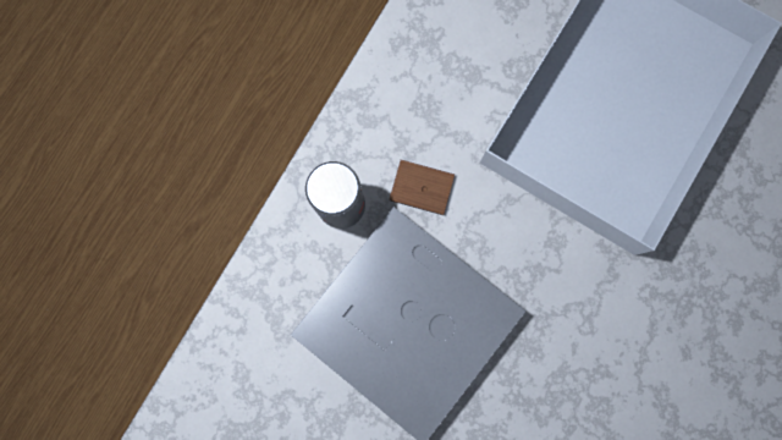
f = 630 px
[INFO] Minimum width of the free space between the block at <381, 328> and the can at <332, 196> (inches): 1.1
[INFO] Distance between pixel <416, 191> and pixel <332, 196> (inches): 6.1
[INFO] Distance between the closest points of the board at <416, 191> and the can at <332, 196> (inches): 1.3
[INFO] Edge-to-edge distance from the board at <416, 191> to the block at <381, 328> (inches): 0.4
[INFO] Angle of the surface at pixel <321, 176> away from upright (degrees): 89
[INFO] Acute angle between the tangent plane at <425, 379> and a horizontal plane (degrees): 0
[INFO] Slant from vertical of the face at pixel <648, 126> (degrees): 90
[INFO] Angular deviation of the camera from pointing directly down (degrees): 8
